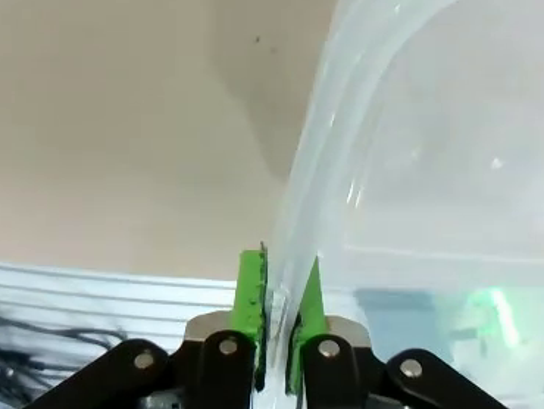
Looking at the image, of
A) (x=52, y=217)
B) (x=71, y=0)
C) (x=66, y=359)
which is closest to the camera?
(x=71, y=0)

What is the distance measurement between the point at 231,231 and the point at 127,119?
3.41 inches

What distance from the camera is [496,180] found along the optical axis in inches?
9.24

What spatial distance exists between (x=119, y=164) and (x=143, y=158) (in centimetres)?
1.3

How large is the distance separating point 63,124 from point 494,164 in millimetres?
202

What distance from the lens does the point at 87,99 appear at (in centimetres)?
23.0

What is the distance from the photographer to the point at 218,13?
0.207 m

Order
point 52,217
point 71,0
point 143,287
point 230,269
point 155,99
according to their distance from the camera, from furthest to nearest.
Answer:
point 143,287
point 230,269
point 52,217
point 155,99
point 71,0

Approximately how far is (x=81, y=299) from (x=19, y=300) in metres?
0.075

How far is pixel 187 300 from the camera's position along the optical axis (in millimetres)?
556

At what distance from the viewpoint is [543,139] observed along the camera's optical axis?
223 millimetres

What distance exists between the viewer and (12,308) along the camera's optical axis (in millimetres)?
552

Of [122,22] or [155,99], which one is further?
[155,99]

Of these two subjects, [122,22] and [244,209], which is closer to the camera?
[122,22]

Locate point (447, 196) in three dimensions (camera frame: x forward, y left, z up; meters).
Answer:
(0.238, -0.081, 0.003)

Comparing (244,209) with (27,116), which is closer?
(27,116)

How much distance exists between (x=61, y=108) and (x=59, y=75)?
18 millimetres

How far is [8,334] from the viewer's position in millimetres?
579

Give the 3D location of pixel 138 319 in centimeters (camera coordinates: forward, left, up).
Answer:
(57.4, 14.7, -13.0)

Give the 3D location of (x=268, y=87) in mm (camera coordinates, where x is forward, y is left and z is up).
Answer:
(231, 1, 51)

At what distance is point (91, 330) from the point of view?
22.87 inches

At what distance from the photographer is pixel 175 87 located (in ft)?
0.750
